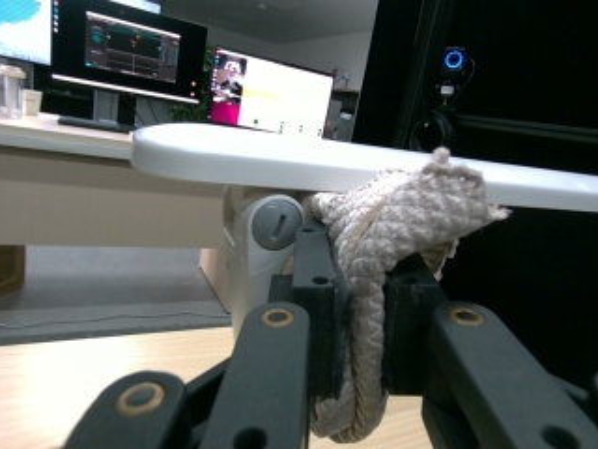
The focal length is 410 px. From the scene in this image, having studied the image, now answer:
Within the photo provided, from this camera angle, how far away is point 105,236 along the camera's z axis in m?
1.607

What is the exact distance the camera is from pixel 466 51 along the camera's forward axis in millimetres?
1382

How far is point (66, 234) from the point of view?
1546 mm

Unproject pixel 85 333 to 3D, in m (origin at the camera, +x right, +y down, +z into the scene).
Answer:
(-0.830, 0.425, 1.599)

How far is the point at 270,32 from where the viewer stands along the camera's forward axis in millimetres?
5109

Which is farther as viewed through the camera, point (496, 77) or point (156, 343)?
point (496, 77)

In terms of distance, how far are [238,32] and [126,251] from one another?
149.80 inches

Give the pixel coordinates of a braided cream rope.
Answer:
[387,244]

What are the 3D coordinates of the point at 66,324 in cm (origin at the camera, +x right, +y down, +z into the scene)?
(-91.7, 39.5, 162.6)

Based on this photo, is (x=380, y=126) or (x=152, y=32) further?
(x=152, y=32)

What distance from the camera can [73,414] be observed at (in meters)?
0.397

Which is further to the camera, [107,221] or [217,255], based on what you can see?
[217,255]

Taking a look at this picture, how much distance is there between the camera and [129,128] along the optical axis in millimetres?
1761

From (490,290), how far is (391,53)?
909 mm

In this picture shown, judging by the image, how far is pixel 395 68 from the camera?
149.7cm

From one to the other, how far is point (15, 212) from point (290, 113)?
124.8 centimetres

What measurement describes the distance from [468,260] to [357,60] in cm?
429.2

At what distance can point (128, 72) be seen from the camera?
180.4cm
